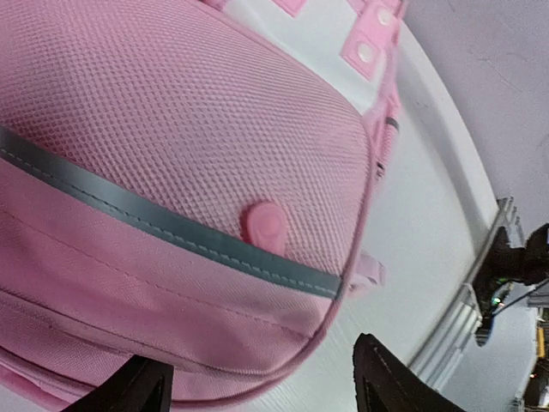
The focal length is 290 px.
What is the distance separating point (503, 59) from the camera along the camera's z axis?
0.40m

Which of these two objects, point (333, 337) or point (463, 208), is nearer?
point (333, 337)

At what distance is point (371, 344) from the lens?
0.08 m

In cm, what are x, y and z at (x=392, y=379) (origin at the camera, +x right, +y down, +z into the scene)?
(3.4, 4.8, 6.3)

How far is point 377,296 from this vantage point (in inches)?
12.65

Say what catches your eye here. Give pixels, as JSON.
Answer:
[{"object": "grey strip", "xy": [171, 226]}]

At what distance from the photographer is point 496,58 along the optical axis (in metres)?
0.41

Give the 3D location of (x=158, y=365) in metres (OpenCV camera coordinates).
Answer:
(-0.034, 0.051, 0.077)

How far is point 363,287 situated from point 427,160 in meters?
0.24

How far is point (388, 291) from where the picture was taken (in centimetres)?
33.0

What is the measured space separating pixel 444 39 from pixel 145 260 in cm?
67.1

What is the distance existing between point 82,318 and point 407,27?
711mm

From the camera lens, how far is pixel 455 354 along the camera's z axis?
0.35m

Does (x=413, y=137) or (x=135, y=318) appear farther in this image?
(x=413, y=137)

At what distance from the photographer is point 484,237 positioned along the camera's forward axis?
0.47 m

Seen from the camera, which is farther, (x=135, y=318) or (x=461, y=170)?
(x=461, y=170)

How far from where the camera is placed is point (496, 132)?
483 millimetres

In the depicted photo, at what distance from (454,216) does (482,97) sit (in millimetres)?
285
